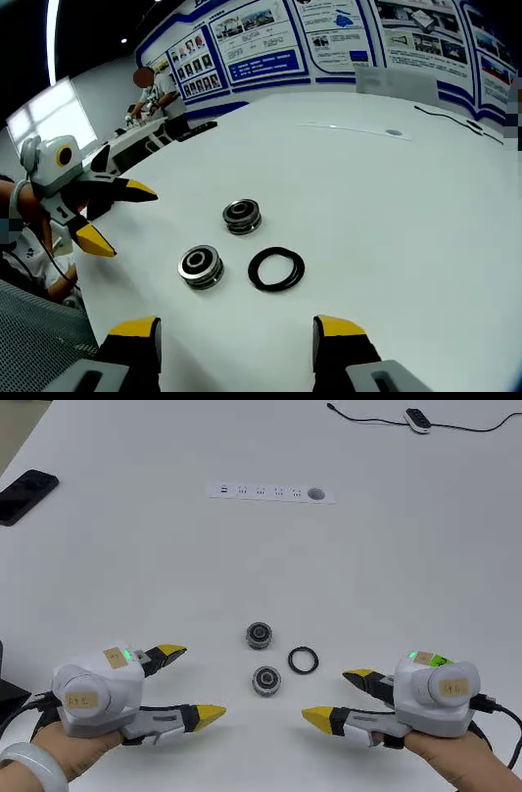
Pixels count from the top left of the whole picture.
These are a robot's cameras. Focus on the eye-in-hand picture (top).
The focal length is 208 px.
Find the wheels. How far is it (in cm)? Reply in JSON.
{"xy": [200, 265], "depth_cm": 17.9}
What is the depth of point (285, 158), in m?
0.34
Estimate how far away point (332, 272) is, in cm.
15.8
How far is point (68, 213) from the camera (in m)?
0.18
